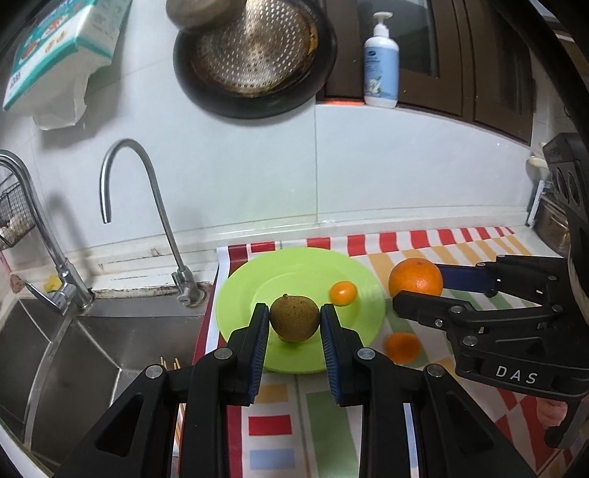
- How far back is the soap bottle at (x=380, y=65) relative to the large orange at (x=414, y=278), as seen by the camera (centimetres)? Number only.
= 14.4
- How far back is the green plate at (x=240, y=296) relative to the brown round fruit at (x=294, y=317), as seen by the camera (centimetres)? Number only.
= 19.3
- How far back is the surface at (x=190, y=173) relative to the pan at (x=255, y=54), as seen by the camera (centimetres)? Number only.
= 11.2
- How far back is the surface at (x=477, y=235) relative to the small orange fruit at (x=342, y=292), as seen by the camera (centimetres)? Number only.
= 13.9
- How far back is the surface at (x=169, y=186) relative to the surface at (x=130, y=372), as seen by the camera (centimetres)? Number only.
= 11.3
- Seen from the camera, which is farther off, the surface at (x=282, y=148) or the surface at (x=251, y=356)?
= surface at (x=282, y=148)
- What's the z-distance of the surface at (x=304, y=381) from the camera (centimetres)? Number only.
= 20.8
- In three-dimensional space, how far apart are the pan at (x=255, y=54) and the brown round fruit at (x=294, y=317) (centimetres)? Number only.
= 29.2
